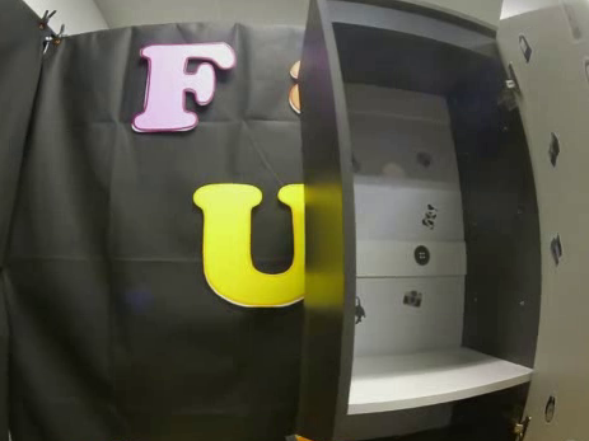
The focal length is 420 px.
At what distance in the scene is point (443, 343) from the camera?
789mm

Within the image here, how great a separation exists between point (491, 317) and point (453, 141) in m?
0.425

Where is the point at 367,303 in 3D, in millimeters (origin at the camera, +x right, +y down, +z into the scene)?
(144, 176, 758)

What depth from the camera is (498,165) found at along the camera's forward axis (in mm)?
711

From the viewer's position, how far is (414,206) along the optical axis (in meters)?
0.808

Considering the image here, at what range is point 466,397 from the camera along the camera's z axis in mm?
453

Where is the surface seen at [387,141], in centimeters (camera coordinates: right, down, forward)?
(19.7, -18.4, 81.3)

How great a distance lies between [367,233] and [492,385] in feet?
1.337

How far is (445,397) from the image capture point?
0.446m

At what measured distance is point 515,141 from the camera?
0.646 meters

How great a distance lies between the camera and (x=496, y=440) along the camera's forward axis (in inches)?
23.71

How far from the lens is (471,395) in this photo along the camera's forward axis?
0.455 m

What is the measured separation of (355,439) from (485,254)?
0.492m

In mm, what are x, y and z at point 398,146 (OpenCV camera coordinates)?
(223, -174, 817)

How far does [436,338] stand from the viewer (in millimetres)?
786
